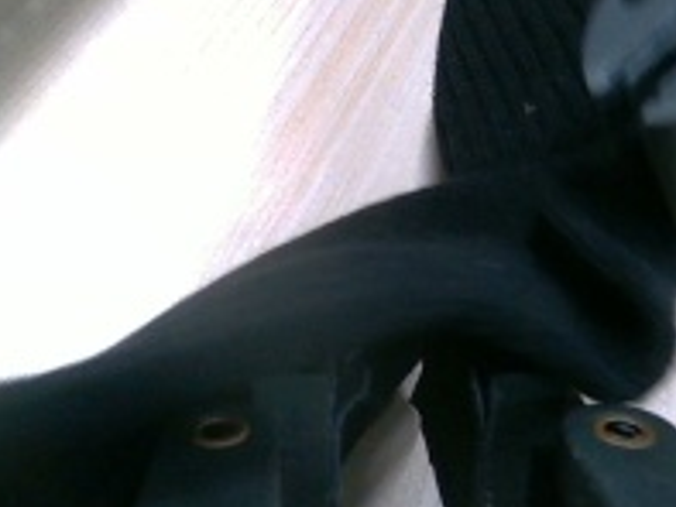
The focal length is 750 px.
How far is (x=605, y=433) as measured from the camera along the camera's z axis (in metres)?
0.070

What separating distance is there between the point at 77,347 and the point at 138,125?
42 millimetres

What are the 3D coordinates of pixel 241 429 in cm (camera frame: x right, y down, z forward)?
(-0.9, 1.7, 7.1)

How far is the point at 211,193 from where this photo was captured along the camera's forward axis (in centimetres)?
12.3

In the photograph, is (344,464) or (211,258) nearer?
(344,464)

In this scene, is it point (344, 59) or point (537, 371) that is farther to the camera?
point (344, 59)

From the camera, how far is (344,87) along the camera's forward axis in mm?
142

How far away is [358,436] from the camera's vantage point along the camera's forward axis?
92 millimetres

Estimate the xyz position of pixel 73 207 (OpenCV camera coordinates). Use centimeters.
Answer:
(-4.2, -0.7, 11.6)

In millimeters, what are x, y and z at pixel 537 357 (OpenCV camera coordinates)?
(22, 12, 82)

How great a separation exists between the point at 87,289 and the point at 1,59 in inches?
1.85

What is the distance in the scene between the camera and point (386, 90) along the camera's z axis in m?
0.144

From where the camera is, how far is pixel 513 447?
7.3cm

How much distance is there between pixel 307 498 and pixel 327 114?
0.081 m

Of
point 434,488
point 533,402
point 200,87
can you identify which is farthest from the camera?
point 200,87

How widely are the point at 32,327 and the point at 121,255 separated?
0.017 m

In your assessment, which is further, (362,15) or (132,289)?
(362,15)

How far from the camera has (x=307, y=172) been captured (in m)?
0.130

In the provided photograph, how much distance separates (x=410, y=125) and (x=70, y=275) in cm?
6.8

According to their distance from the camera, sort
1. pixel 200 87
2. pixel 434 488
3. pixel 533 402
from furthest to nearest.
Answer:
pixel 200 87 > pixel 434 488 > pixel 533 402

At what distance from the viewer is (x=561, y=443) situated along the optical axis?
0.071 meters

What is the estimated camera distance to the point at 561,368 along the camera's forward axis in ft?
0.272
